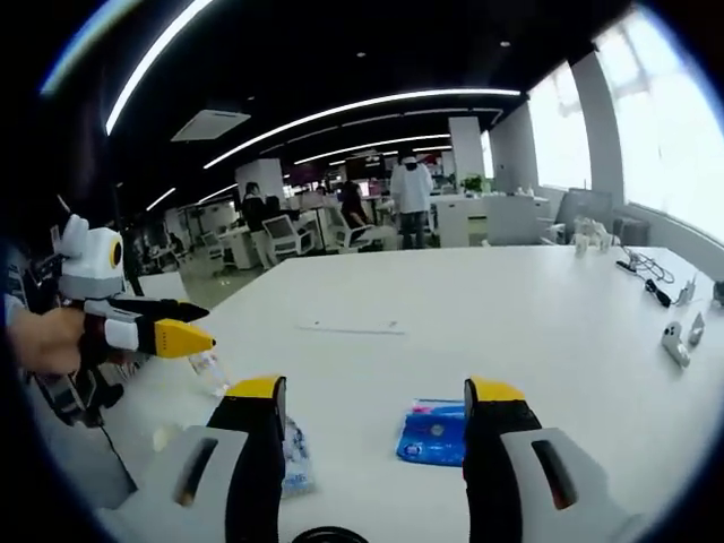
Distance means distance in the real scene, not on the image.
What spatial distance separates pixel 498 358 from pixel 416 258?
612mm

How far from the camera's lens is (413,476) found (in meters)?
0.210

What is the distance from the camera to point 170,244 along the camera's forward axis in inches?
168.74

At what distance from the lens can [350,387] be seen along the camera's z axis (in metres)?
0.379

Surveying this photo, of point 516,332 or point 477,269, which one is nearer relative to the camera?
point 516,332

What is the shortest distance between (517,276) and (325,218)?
3.458 metres

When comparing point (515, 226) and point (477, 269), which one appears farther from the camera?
point (515, 226)

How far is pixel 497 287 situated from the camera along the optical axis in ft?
2.030

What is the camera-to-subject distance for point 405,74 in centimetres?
260.0

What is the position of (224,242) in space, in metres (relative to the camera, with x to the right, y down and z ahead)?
(-3.088, -0.680, 4.243)

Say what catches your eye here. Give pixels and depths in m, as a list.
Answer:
- blue packet (432, 436): 0.255 m

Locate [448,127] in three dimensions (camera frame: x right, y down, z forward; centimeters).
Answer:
(185.3, -361.4, 478.2)

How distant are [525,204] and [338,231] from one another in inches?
86.69

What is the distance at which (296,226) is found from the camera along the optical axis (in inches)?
136.07

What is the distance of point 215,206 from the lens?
16.172 ft

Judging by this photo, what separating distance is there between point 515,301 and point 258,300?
822 mm

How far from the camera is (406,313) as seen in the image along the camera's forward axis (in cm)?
57.9
